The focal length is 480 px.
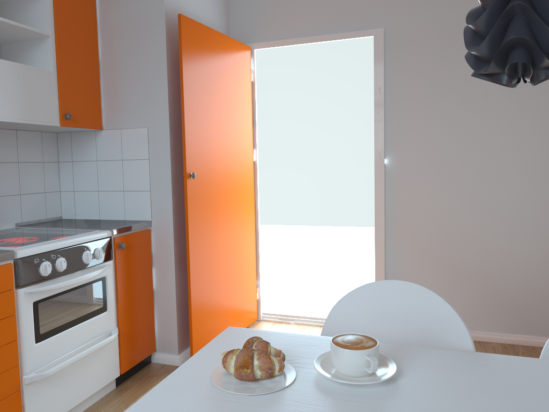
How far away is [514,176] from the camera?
2963mm

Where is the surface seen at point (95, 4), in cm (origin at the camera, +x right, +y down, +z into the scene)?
(-98, -116, 281)

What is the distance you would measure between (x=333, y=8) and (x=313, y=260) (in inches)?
326

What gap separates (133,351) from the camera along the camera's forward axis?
105 inches

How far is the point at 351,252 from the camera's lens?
469 inches

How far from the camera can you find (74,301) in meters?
2.23

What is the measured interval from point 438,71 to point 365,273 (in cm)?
705

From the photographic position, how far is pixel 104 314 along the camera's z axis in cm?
242

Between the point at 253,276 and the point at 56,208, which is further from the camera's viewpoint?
the point at 253,276

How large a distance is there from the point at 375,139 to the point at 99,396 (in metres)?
2.27

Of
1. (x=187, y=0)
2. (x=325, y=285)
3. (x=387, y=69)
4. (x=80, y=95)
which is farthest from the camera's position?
(x=325, y=285)

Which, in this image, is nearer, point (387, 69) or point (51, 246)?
point (51, 246)

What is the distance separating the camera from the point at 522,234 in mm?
2974

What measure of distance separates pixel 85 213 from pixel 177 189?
0.64 m

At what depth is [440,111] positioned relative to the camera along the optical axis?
3.08m

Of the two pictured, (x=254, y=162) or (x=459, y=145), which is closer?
(x=459, y=145)

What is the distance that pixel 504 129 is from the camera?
117 inches

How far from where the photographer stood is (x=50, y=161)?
9.71 ft

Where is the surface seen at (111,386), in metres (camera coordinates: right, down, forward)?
(-0.79, 0.99, 2.53)

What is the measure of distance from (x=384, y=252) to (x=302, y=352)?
2.32 m

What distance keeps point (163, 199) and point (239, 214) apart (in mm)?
678

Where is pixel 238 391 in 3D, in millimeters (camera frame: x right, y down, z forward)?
(-40, 348, 866)

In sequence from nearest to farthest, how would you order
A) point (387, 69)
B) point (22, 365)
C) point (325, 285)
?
point (22, 365)
point (387, 69)
point (325, 285)
